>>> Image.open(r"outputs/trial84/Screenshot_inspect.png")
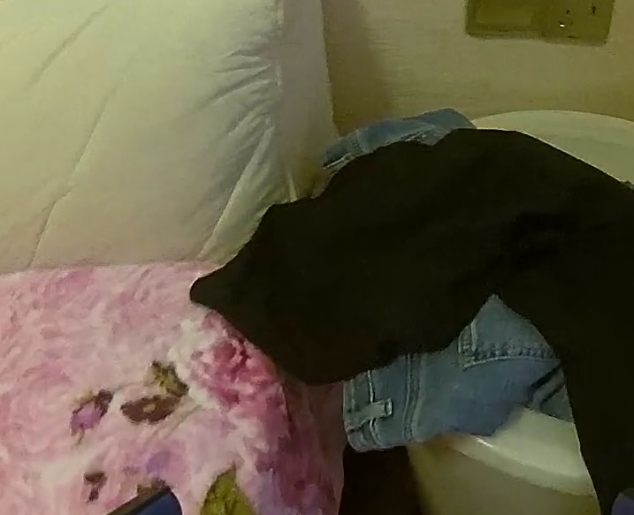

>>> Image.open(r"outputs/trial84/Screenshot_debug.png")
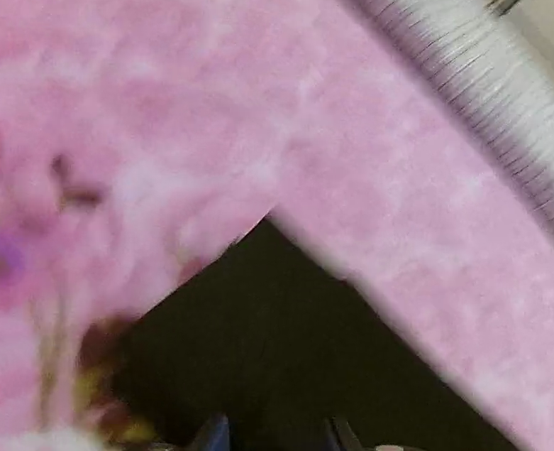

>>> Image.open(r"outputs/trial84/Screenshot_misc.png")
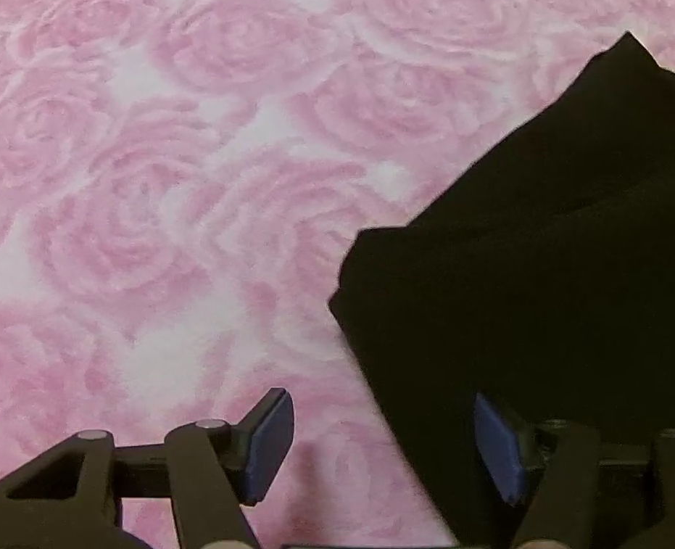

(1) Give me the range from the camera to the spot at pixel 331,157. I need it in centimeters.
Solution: 27.7 cm
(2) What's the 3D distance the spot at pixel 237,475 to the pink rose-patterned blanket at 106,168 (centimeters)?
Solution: 23.9 cm
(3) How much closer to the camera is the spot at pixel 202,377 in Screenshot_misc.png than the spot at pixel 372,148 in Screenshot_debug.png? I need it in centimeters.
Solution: 29.5 cm
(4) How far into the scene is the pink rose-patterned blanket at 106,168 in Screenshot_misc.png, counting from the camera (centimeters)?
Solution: 28.3 cm
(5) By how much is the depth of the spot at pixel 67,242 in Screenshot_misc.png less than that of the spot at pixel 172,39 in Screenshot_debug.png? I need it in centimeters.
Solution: 11.0 cm
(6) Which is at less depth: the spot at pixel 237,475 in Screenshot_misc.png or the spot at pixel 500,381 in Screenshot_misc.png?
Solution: the spot at pixel 237,475 in Screenshot_misc.png
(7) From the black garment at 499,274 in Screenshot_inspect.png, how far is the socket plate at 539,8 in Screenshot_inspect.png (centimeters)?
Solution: 39.3 cm
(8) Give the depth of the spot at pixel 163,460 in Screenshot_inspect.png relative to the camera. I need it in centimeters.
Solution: 49.1 cm
